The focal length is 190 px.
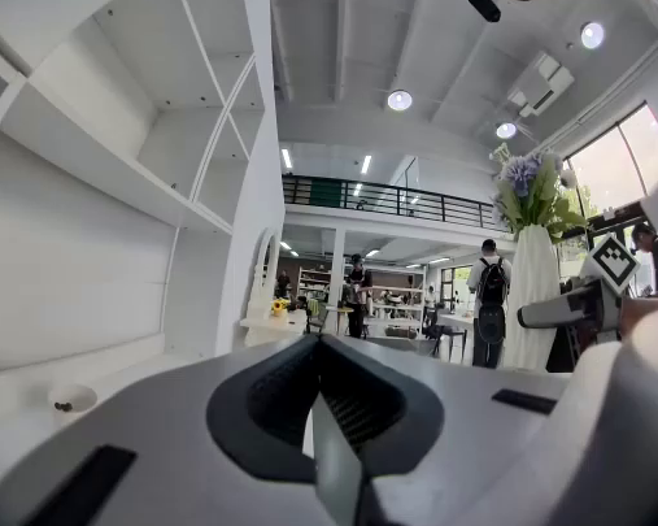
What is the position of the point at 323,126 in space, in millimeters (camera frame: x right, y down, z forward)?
(-90, -3597, 4454)

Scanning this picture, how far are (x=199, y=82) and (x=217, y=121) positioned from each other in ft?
0.412

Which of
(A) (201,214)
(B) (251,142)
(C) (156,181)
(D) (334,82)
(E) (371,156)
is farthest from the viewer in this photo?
(E) (371,156)

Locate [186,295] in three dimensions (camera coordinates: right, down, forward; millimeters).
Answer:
(-562, 142, 667)

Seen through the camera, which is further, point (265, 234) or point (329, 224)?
point (329, 224)

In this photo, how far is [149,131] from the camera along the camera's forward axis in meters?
0.379

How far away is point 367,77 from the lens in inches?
131.46

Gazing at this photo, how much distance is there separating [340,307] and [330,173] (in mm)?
4166

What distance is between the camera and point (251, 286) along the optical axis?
1655 mm

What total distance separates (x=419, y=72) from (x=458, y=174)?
3101mm

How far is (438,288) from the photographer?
5958 millimetres

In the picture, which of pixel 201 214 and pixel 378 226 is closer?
pixel 201 214

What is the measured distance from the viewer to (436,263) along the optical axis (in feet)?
19.745

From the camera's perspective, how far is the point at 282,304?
1.753 metres

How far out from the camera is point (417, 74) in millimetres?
2912

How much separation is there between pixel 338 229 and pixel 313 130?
280.3cm

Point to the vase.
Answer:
[535,295]

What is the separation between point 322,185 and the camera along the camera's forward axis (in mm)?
4550
